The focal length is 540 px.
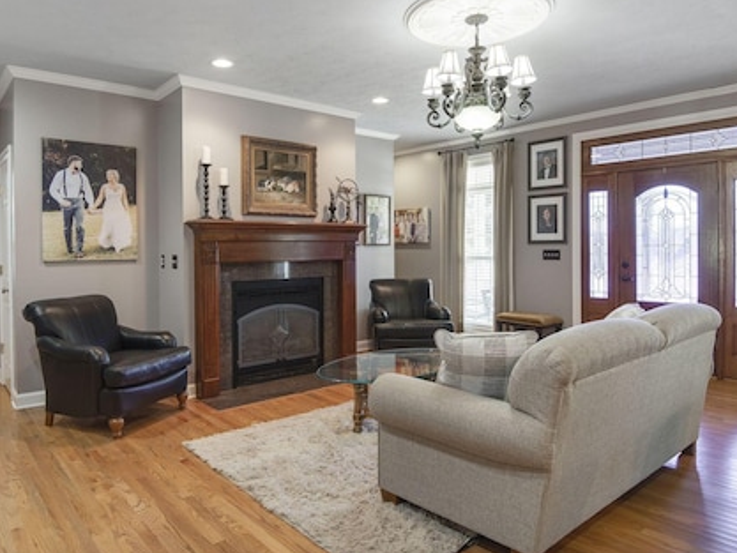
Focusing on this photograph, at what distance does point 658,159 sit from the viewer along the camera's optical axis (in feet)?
17.7

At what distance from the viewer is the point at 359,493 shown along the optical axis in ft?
9.10

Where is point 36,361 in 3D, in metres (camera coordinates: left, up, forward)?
(2.68, -0.68, 4.21)

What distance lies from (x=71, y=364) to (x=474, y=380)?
2.75m

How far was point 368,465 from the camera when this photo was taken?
3.12m

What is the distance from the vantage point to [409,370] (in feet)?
12.0

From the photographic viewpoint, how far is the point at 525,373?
206cm

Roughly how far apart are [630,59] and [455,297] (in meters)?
3.50

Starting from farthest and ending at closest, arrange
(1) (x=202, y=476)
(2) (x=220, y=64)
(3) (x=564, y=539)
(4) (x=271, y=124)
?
(4) (x=271, y=124)
(2) (x=220, y=64)
(1) (x=202, y=476)
(3) (x=564, y=539)

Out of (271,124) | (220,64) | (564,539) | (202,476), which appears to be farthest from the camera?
(271,124)

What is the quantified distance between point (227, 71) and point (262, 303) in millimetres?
2071

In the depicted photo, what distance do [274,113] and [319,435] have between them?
3.01m

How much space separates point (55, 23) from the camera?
3.16 meters

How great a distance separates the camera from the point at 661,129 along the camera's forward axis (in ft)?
17.5

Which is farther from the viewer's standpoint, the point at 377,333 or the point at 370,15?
the point at 377,333

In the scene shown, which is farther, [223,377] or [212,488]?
[223,377]

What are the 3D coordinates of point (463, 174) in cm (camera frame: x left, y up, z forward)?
(-118, 130, 679)

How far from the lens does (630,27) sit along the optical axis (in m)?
3.51

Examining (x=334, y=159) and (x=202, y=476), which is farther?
(x=334, y=159)

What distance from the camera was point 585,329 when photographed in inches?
87.2

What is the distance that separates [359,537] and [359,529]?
0.07 metres

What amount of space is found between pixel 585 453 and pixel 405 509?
0.89 meters

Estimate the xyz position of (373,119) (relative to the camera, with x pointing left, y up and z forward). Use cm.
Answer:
(-5, 176, 592)
